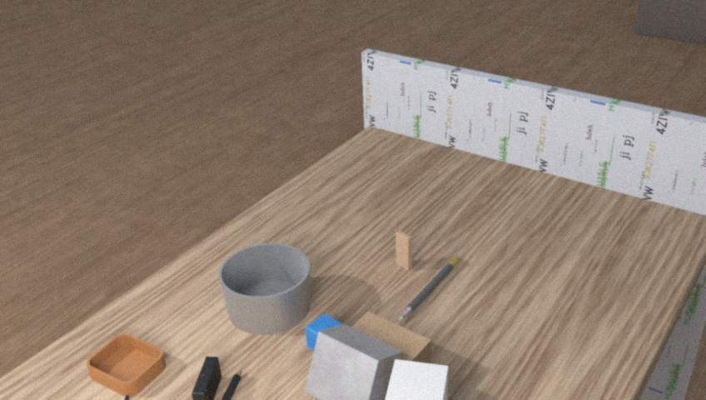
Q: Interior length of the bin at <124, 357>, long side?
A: Around 3 inches
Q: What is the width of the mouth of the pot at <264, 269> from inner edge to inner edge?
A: Around 4 inches
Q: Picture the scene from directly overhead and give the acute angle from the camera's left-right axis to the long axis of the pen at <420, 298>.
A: Around 55°
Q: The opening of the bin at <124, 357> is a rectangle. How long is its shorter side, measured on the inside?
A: Around 2 inches
